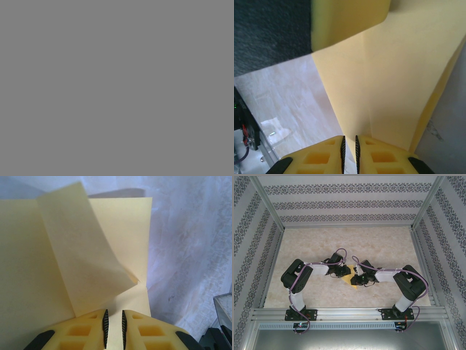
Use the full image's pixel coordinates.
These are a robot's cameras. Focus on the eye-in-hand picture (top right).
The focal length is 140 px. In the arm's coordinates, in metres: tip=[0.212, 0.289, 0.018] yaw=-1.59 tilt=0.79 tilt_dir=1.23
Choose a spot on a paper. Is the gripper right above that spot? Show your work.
Paper: at (397, 72)
Spot straight below the gripper: (358, 137)
Offset right in the picture ≈ 0.024 m
Offset up in the picture ≈ 0.046 m
Picture right, in the arm's axes = (cos(yaw), sin(yaw)) = (cos(-1.59), sin(-1.59)) = (-0.019, -1.000)
Picture up, in the arm's axes = (-sin(yaw), cos(yaw)) = (1.000, -0.019)
Move = offset right × picture right + offset up × picture up = 0.024 × (-0.019, -1.000) + 0.046 × (1.000, -0.019) = (0.046, -0.025) m
Goal = tip + move = (0.212, 0.289) + (0.046, -0.025) = (0.258, 0.264) m
Length of the move = √(0.046² + (-0.025)²) = 0.052 m
Lined up (within 0.02 m)? 0.052 ≥ 0.02, so no
